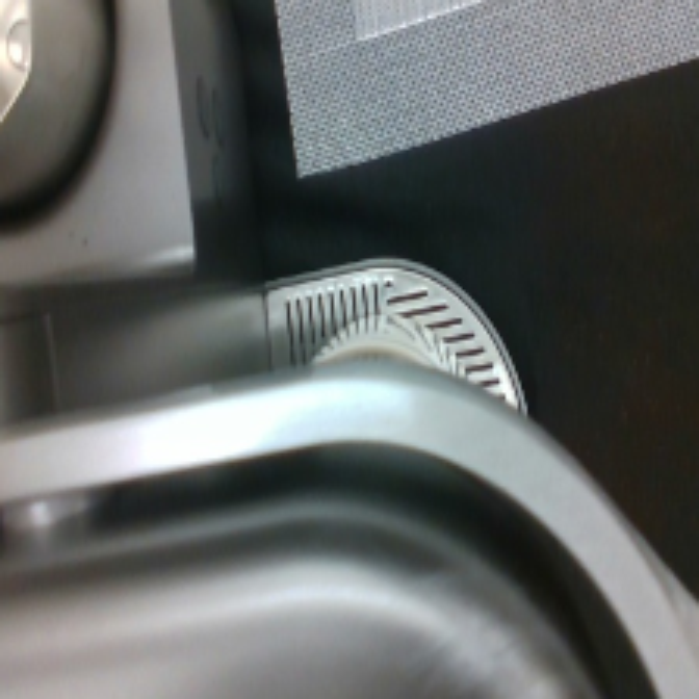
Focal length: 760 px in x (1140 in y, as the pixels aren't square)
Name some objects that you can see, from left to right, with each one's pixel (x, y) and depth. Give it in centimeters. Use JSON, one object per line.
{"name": "gray woven placemat", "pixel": [366, 79], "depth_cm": 40.5}
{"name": "stainless steel tray", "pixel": [369, 528], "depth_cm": 11.3}

